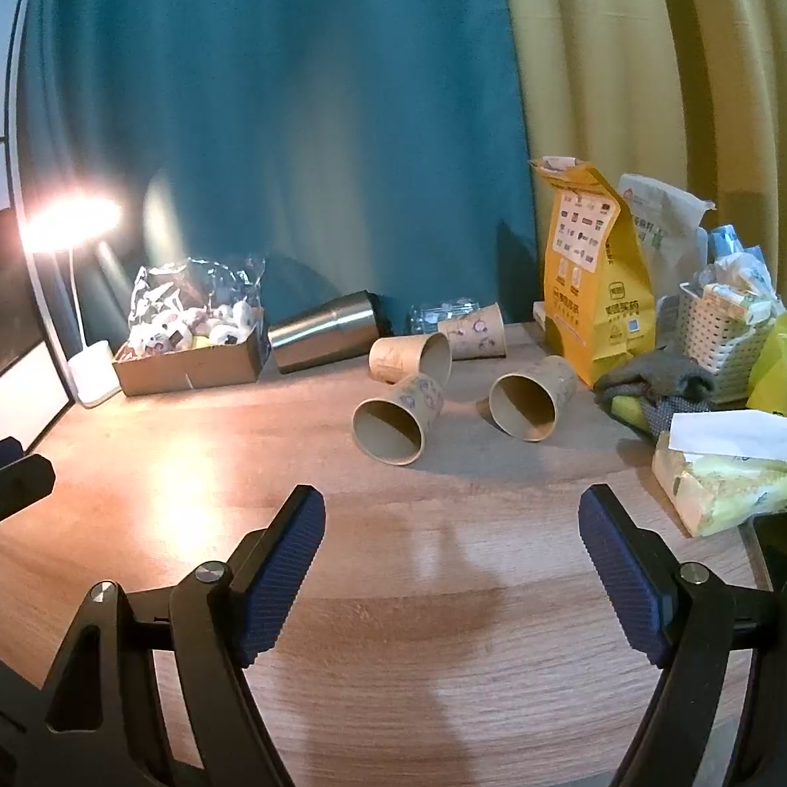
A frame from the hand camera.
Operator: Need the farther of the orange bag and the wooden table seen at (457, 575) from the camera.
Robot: the orange bag
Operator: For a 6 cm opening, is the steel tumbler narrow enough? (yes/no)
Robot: no
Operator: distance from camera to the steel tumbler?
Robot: 54.3 cm
